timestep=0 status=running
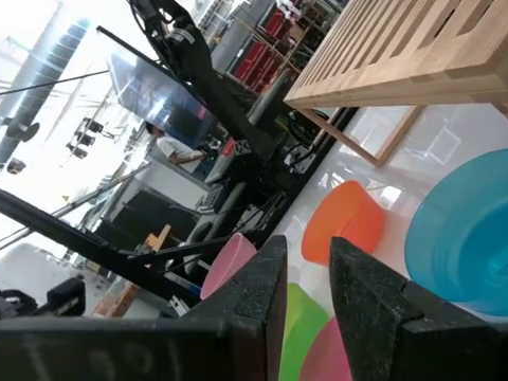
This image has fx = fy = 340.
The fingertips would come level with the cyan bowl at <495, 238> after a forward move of 5.6in.
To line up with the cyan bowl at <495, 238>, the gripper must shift right.
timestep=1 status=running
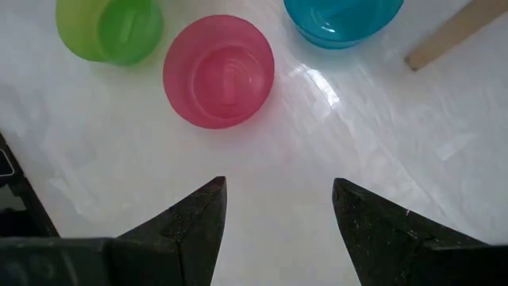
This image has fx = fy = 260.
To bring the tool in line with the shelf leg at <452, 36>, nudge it right.
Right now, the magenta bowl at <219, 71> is 9.6in from the gripper tips.
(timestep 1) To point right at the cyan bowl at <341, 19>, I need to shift 3.4in right and 3.4in up.
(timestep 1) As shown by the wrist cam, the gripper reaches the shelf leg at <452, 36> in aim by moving up.
